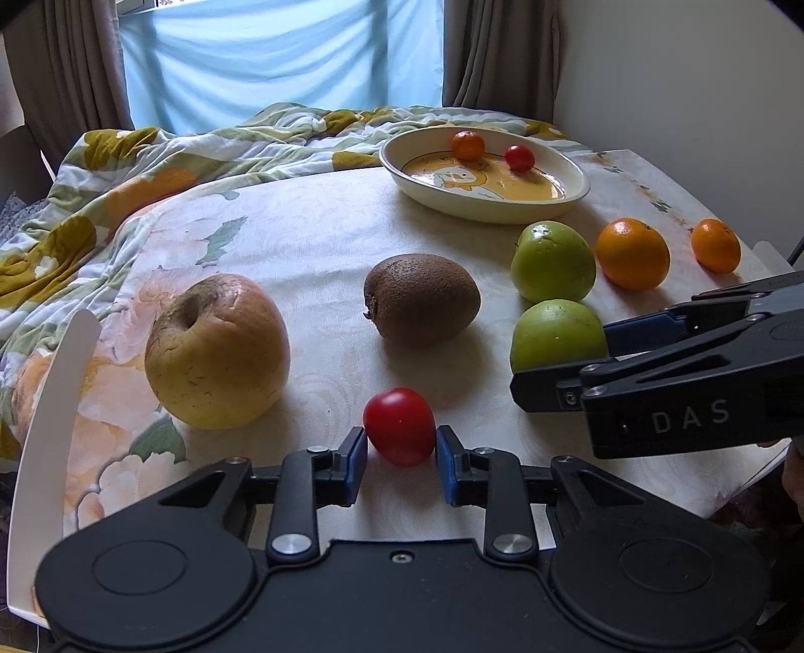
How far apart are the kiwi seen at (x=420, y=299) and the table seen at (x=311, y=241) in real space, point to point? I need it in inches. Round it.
5 inches
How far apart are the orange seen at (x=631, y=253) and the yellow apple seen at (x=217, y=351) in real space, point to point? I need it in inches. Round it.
10 inches
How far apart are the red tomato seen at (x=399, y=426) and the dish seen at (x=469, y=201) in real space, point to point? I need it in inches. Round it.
7 inches
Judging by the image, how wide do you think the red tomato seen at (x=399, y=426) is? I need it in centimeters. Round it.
3 centimeters
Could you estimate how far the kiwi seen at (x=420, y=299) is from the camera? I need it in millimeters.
177 millimeters
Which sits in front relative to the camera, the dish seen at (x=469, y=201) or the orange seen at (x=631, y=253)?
The orange
